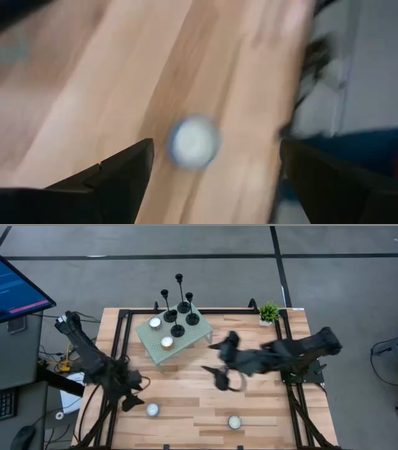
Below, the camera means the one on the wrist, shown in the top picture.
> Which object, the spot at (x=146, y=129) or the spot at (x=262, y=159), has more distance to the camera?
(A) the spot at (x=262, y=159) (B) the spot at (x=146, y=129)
(A)
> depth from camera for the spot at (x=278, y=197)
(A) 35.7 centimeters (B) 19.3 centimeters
(A)
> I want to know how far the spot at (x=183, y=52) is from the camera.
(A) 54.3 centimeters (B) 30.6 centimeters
(B)
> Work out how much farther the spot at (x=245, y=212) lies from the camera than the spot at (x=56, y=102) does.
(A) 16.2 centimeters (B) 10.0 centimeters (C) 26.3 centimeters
(B)
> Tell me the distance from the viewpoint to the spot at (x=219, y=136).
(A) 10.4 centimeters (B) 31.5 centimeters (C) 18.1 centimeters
(B)
